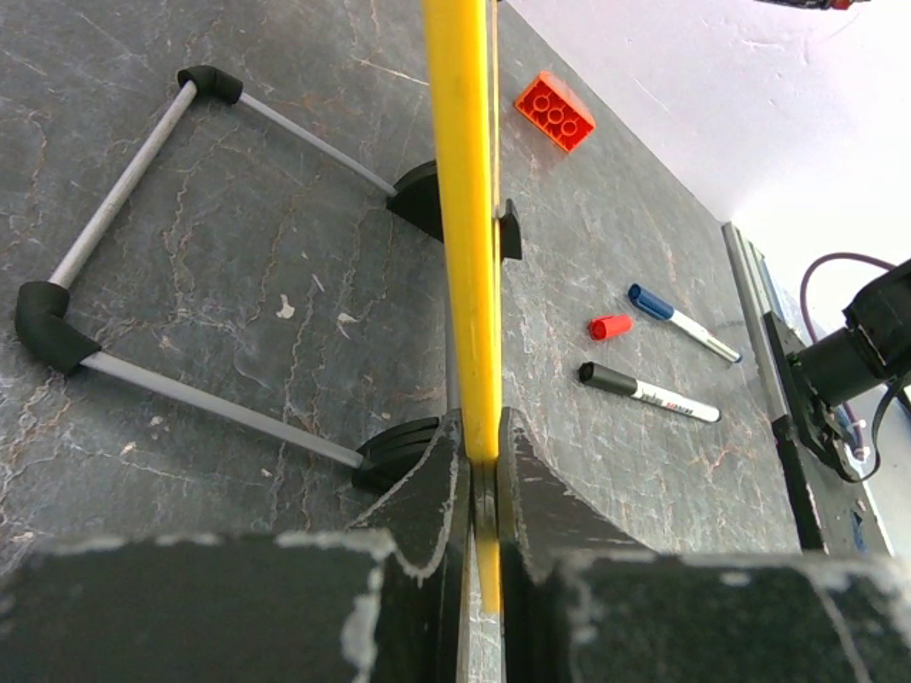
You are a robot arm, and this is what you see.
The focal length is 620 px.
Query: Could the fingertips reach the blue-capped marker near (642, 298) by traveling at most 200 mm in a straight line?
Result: No.
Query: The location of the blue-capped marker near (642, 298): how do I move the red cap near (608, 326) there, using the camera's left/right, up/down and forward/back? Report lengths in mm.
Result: 37 mm to the right, 22 mm up and 69 mm forward.
